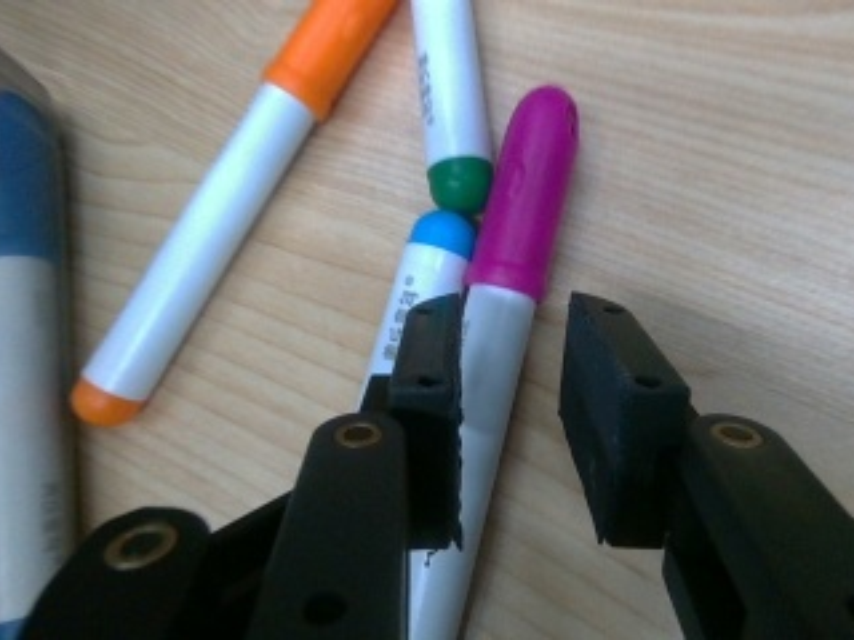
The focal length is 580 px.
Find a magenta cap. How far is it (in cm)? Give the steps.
Pixel: (508, 265)
Endpoints: (505, 287), (553, 87)
Apparent size = sqrt((553 - 505)^2 + (287 - 87)^2) = 206 px
True size ≈ 4.5 cm
Distance = focal length * true size / apparent size = 580 * 4.5 / 206 = 12.7 cm
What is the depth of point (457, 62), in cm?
13.1
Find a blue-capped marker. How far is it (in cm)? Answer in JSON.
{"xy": [25, 433], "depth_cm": 13.1}
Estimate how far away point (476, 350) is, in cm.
11.7
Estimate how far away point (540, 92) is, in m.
0.125
